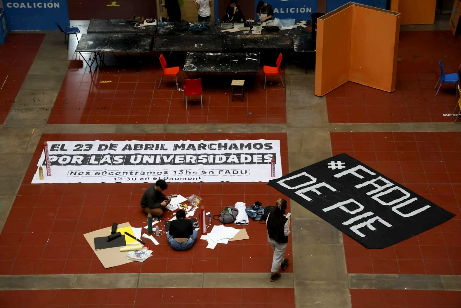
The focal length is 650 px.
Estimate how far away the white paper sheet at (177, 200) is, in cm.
1449.2
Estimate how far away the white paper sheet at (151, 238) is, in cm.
1357.8
